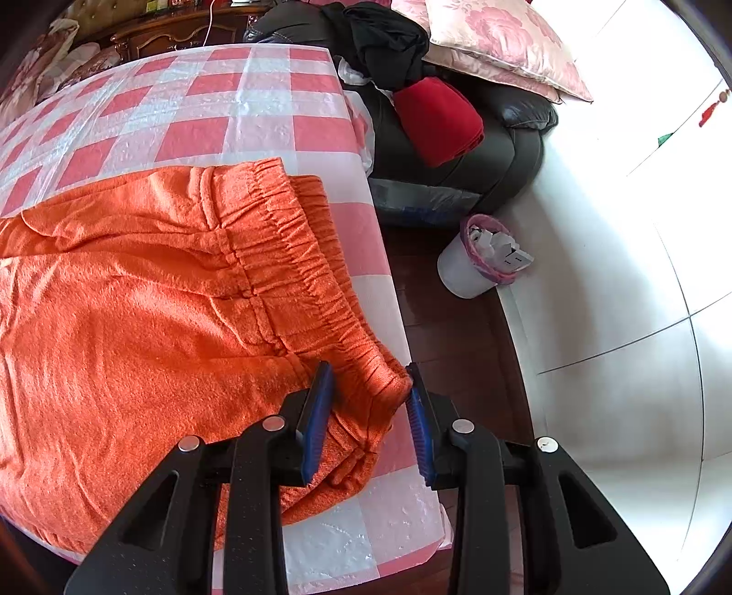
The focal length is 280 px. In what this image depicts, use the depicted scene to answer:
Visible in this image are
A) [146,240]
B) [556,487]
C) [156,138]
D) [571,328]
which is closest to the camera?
[556,487]

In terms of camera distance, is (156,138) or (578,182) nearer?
(156,138)

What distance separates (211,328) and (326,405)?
0.061 metres

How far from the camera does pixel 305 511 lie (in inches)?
3.77

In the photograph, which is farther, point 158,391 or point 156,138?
point 156,138

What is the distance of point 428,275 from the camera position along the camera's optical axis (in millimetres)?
980

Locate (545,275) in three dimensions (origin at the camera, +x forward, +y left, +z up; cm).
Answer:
(80.1, -59.0, 9.3)

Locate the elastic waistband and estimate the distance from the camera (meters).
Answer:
[301, 261], 0.123 meters

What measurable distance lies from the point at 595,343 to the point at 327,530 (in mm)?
866

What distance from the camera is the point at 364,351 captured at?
11.6 centimetres

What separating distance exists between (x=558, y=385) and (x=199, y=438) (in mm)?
1004

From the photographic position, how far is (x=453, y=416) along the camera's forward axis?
0.081 m

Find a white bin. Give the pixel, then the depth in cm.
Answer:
(476, 256), 77.7 cm

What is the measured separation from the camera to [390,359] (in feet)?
0.379

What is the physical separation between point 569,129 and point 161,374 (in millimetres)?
1041

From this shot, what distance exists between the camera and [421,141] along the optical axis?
1.799 feet

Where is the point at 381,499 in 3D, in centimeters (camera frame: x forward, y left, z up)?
(12.4, -0.7, -10.4)

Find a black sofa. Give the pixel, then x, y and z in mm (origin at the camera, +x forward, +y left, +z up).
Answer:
(503, 151), at (641, -380, 426)

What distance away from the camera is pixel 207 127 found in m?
0.176

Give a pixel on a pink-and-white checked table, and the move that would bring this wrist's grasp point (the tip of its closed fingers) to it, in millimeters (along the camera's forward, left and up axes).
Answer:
(219,114), offset (56, 134, 207)

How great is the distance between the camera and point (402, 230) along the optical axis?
1.007 meters
